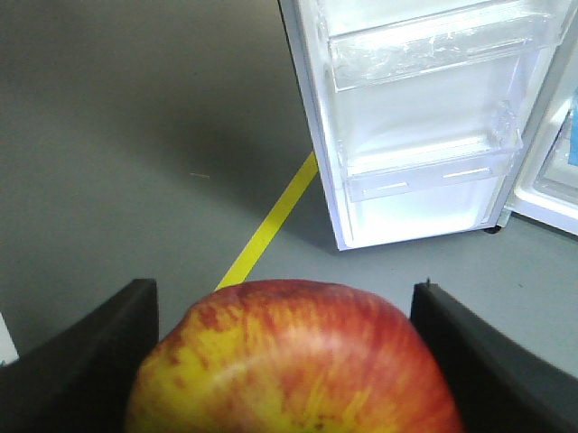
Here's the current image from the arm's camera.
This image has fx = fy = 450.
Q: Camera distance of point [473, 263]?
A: 1.100 metres
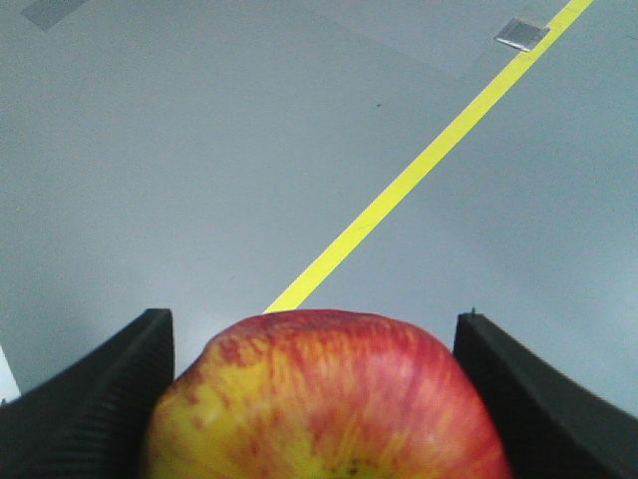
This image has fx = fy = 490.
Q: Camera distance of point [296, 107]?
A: 1.520 metres
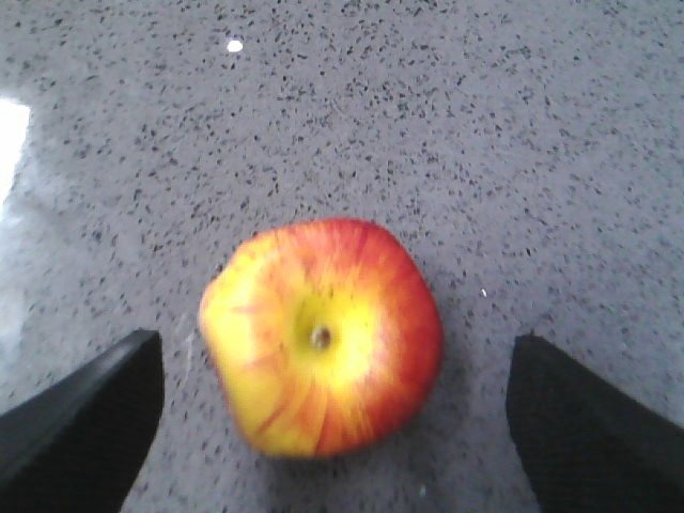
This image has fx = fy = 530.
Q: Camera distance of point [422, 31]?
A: 0.236 metres
